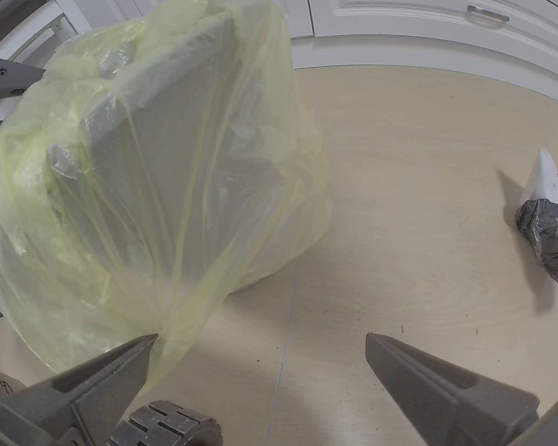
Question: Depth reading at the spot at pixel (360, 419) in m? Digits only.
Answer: 0.166

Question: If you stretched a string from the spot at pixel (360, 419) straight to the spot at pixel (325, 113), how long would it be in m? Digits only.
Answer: 0.457

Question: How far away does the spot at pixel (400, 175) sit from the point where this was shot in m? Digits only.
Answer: 0.293

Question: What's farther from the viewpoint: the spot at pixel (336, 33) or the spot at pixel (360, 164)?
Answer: spot at pixel (336, 33)

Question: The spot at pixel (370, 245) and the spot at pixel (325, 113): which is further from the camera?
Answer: spot at pixel (325, 113)

